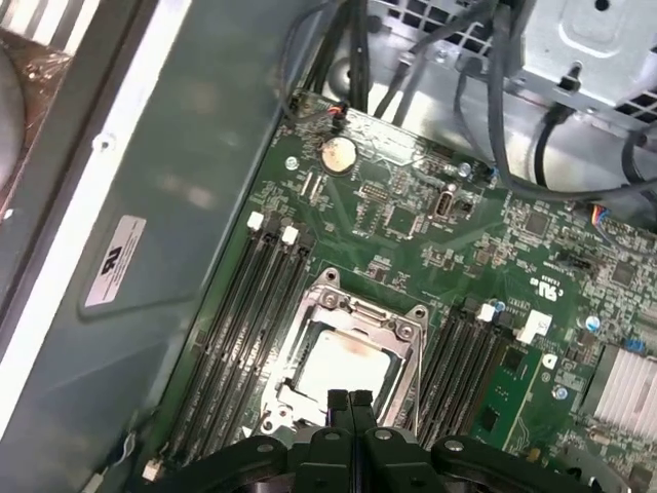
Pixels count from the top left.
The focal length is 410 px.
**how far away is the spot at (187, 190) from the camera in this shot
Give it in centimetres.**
approximately 15.5 centimetres

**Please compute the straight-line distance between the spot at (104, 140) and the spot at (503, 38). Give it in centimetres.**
approximately 16.0 centimetres

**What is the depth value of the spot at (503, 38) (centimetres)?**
approximately 16.8 centimetres

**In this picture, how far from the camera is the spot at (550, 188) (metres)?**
approximately 0.250 metres

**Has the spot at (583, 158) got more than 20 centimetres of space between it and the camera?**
yes

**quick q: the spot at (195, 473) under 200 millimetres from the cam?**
yes

